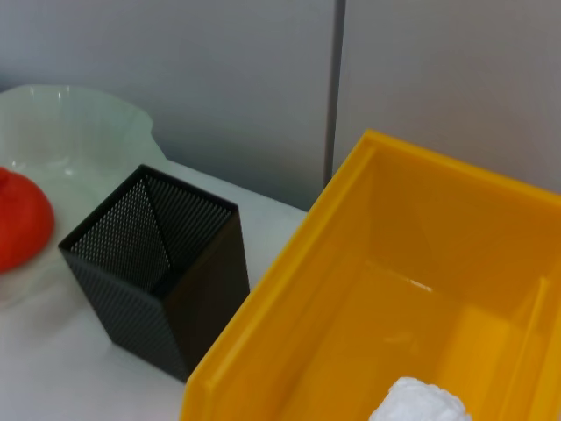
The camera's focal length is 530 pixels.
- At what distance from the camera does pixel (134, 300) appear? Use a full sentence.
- The depth of pixel (134, 300) is 28 centimetres.
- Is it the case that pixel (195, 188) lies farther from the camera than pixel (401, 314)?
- No
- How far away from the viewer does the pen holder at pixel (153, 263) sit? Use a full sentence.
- The range from the camera to the pen holder at pixel (153, 263) is 37 centimetres.
